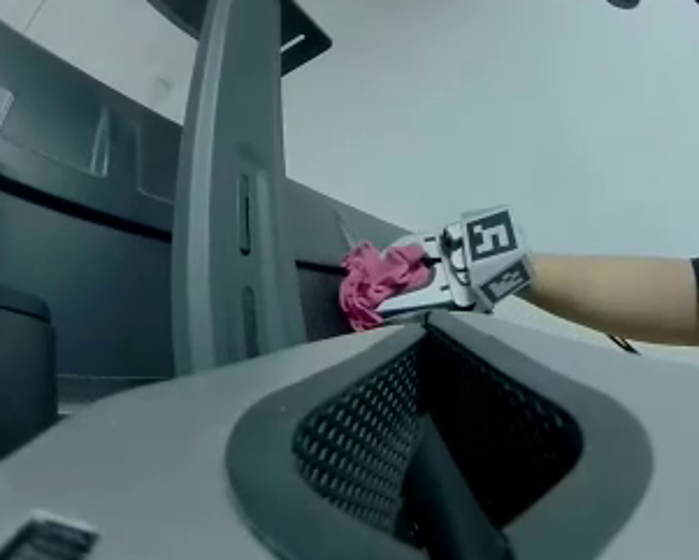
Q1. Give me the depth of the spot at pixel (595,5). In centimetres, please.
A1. 55.9 cm.

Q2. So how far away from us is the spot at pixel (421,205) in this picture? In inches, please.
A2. 32.5 in.

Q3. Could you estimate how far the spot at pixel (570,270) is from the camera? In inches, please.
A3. 14.6 in.

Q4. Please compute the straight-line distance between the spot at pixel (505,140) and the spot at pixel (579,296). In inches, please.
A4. 19.7 in.

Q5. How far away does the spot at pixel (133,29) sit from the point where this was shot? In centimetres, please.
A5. 124.0 cm.

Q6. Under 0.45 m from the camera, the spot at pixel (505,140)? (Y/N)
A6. N.

